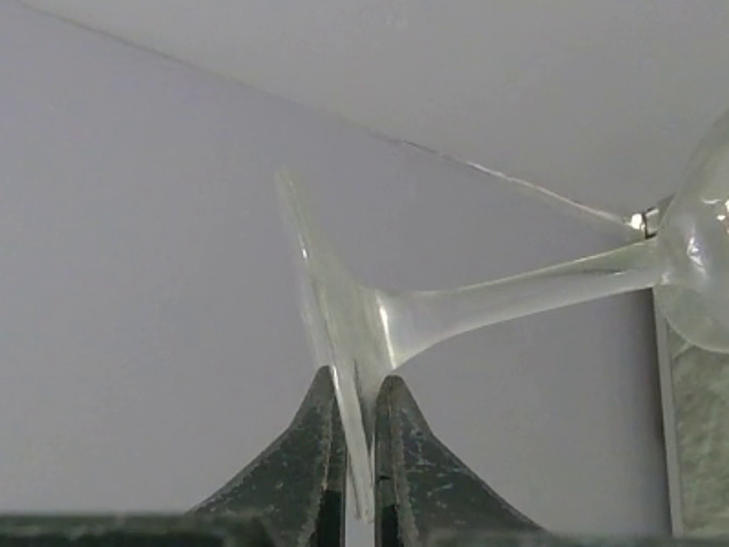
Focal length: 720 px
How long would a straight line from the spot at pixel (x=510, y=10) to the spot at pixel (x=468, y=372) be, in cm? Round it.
23
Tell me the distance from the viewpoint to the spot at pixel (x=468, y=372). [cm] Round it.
50
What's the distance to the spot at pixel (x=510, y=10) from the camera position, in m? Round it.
0.41
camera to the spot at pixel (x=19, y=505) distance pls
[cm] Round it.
33
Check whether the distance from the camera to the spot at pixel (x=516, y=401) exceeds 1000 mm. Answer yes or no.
no
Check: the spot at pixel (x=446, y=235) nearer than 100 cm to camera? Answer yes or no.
yes
